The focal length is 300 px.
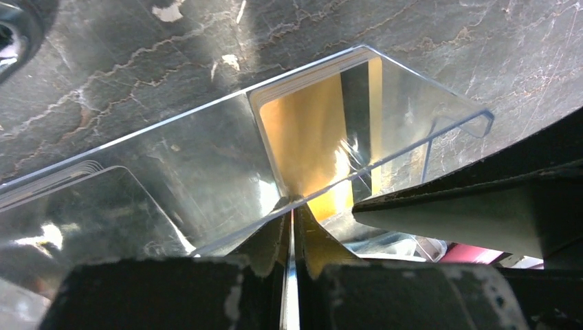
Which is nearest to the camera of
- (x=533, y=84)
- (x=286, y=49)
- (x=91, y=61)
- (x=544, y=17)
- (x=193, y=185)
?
(x=91, y=61)

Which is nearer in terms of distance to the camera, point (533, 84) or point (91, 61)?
point (91, 61)

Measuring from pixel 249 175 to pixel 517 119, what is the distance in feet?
0.684

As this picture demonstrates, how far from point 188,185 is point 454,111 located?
158mm

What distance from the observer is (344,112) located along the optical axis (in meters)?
0.145

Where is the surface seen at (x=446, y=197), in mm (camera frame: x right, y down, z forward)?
(51, 11, 102)

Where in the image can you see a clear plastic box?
(192,172)

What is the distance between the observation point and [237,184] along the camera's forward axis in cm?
14.6

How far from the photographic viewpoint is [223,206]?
15.1 centimetres

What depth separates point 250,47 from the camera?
0.358 feet

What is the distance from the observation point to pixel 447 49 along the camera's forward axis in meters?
0.150

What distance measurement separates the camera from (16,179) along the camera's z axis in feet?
0.341

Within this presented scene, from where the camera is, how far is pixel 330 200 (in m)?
0.186

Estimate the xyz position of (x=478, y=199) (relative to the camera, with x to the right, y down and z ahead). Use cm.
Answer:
(5.8, 1.0, 9.5)

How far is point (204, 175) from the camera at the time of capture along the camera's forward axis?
5.33 inches

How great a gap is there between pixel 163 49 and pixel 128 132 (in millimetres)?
34

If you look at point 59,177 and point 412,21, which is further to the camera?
point 412,21

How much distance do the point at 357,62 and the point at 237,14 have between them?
56mm
